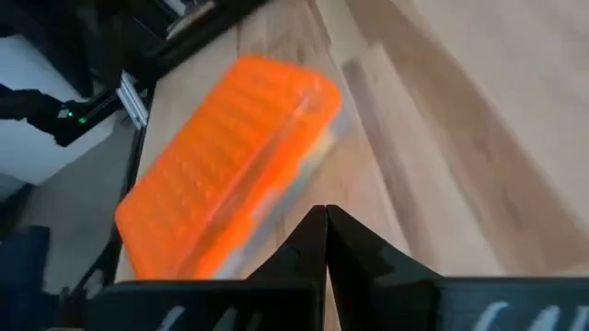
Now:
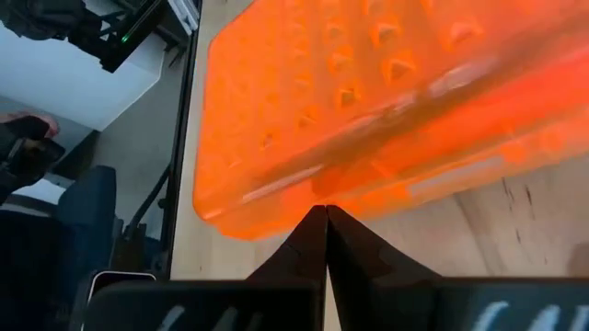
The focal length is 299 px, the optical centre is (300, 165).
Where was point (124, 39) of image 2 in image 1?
[81, 120]
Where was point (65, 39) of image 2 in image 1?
[24, 119]
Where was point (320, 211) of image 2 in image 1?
on the gripper
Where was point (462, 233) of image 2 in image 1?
hidden
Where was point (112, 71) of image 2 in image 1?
[65, 145]
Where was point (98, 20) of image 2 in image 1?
[59, 105]
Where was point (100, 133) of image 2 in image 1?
[35, 188]
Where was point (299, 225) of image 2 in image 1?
on the gripper
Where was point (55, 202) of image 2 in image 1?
out of view
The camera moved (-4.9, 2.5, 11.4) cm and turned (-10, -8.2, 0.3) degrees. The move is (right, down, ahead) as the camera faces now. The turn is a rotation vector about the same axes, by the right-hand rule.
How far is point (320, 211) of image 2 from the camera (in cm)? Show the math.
Same point in image 1: it moves with the camera, so can't triangulate
Estimated depth ~ 9.7 cm
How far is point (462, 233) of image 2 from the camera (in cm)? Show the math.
Same point in image 1: hidden, so can't triangulate
Estimated depth ~ 12.1 cm
